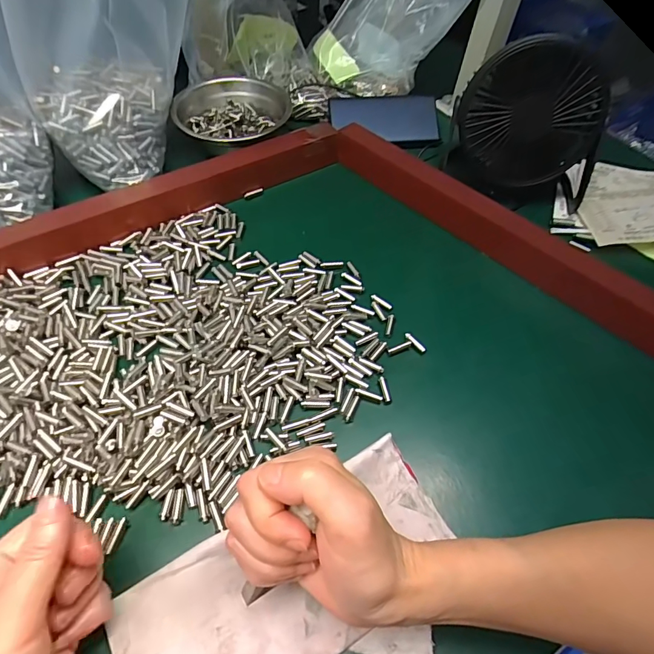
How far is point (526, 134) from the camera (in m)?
0.398
